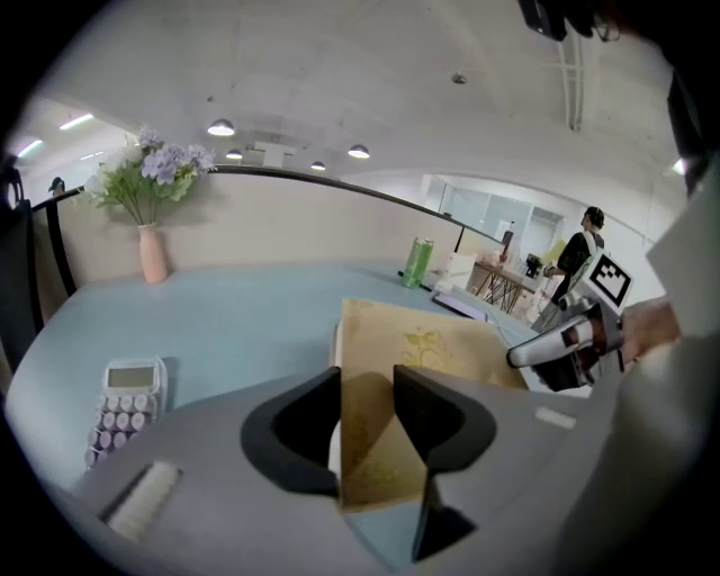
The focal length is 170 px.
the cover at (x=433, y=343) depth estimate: 13 centimetres.
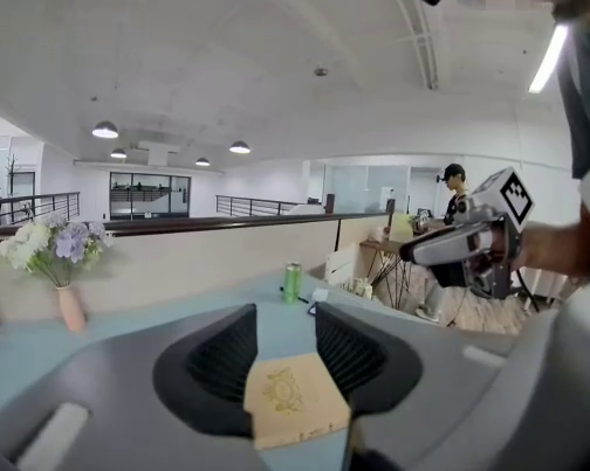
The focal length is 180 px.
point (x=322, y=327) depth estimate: 10 centimetres.
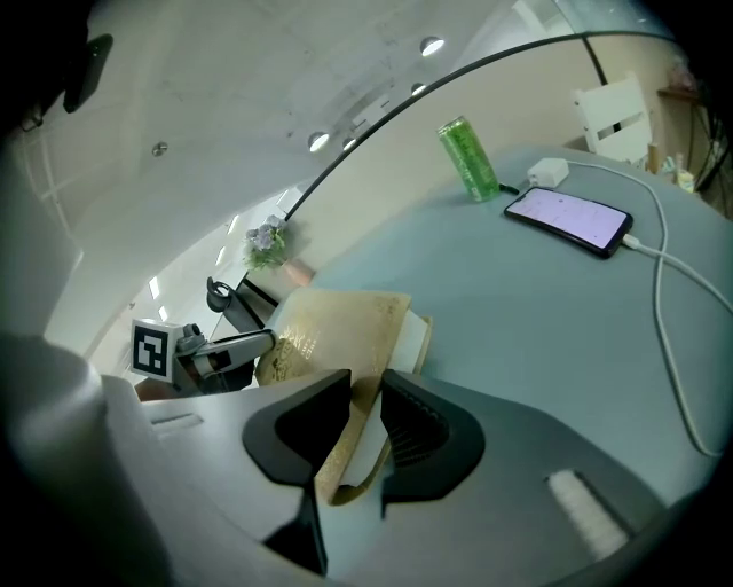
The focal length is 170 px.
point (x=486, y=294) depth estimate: 16 centimetres.
